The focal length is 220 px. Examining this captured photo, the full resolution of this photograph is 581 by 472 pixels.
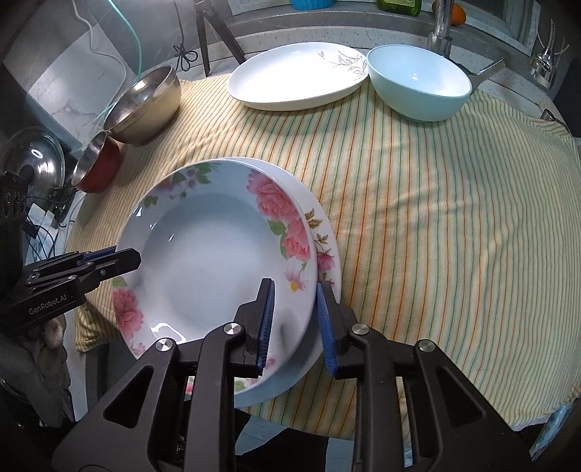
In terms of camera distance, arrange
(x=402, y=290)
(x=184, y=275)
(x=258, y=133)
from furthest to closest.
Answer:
(x=258, y=133), (x=184, y=275), (x=402, y=290)

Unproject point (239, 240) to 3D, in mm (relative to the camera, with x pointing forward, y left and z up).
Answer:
(170, 40, -8)

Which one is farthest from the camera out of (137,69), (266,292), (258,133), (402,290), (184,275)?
(137,69)

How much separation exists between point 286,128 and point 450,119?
19.1 centimetres

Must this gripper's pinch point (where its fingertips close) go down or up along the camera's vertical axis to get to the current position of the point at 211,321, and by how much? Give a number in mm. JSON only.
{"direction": "down", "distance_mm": 34}

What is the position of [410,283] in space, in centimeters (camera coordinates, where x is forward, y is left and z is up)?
(14.5, -8.8, -3.9)

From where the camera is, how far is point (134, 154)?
0.278m

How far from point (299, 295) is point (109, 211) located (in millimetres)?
309

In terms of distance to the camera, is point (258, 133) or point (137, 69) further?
point (137, 69)

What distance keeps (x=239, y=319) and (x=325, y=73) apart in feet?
0.996

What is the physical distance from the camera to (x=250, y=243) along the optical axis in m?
0.166

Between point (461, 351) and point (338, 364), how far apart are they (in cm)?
13.7

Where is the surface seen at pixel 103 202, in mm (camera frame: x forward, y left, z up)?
(263, 302, 44)

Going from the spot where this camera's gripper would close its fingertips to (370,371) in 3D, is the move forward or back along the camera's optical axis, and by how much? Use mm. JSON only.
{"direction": "back", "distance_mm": 75}

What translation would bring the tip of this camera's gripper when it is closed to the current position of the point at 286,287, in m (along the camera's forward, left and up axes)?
(0.007, 0.004, 0.000)

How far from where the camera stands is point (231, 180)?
166 millimetres

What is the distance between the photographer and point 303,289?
0.406 feet

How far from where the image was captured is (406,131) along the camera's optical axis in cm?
18.8

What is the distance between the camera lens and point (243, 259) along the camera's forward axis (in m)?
0.166

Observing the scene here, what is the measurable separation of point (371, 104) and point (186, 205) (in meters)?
0.217

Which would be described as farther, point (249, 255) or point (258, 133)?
point (258, 133)

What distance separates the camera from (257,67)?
260 mm

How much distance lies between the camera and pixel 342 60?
0.788 feet

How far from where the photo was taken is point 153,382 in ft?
0.147

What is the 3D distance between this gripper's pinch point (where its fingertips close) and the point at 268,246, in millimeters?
41

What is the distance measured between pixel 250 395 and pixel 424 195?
0.655ft
